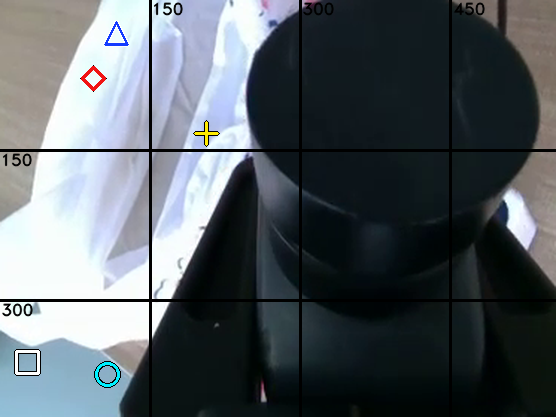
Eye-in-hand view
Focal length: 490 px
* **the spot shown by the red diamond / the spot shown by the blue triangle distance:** 42 mm
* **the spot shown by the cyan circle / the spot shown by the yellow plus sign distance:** 1139 mm
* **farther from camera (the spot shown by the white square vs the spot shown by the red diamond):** the spot shown by the white square
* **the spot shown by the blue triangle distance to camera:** 398 mm
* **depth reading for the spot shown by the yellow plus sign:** 316 mm
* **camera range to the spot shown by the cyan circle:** 1275 mm
